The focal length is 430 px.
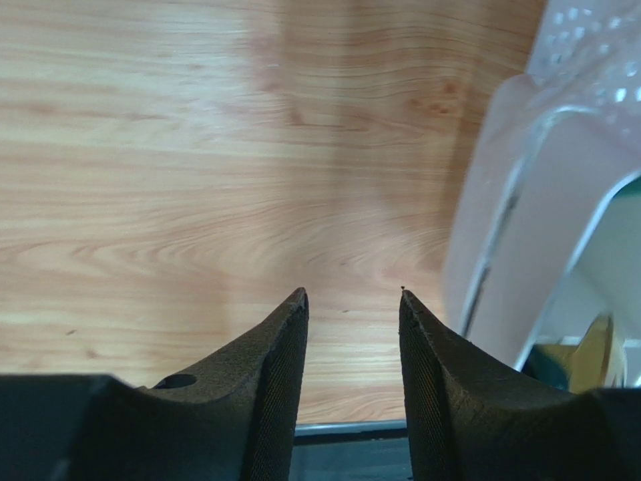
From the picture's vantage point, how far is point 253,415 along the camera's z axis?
70 mm

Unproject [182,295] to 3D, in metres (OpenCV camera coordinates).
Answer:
(-0.085, 0.034, 0.275)

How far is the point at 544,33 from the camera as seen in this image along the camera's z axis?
20.2 cm

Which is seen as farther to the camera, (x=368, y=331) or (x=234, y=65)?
(x=368, y=331)

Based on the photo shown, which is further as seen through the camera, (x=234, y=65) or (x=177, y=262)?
(x=177, y=262)

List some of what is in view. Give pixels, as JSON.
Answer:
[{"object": "gold spoon", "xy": [594, 353]}, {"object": "caddy", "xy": [614, 171]}]

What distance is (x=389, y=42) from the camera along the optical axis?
0.659ft

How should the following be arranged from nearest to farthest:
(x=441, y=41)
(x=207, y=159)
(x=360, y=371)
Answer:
1. (x=441, y=41)
2. (x=207, y=159)
3. (x=360, y=371)

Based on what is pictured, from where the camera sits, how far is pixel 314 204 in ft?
0.81

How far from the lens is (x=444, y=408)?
0.07 m

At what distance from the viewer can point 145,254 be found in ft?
0.84

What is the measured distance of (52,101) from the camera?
0.676 ft

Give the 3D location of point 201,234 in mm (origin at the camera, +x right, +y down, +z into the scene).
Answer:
(-67, -3, 252)

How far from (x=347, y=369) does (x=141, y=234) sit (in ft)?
0.58

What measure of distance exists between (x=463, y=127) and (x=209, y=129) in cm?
13.1

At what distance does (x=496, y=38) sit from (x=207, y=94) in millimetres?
141

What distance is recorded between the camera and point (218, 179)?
0.23 metres

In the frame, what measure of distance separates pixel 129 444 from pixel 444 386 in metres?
0.05
